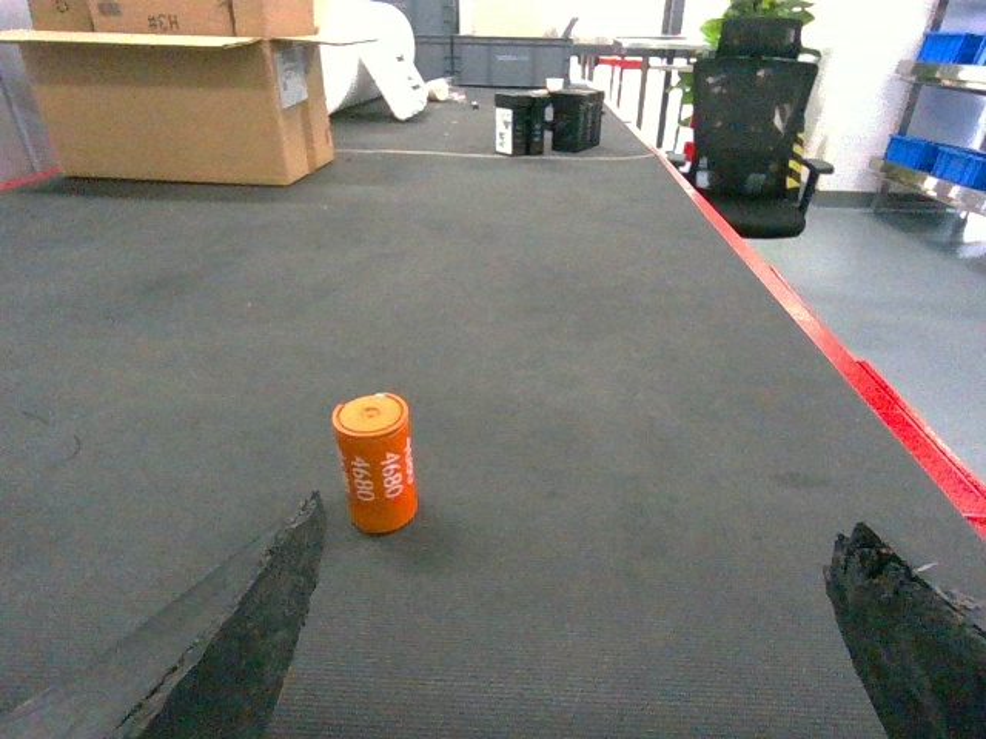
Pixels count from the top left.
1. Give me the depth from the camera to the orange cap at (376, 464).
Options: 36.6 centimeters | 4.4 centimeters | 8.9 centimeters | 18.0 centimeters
36.6 centimeters
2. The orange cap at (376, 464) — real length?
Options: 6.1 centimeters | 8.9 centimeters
8.9 centimeters
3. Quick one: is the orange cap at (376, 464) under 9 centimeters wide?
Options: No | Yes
Yes
